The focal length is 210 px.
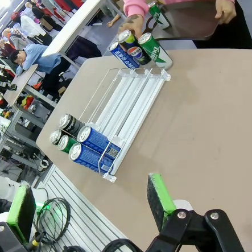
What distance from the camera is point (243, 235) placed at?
0.321 meters

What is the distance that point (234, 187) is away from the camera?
0.382m

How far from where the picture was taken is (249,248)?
294mm

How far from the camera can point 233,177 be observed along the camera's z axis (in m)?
0.395

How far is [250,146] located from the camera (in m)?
0.395

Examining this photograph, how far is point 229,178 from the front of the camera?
399 mm

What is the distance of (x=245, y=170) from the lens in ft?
1.252

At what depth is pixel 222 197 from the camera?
1.282 ft

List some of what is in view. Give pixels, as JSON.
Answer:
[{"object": "green can", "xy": [156, 12]}, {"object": "rack", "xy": [134, 94]}]
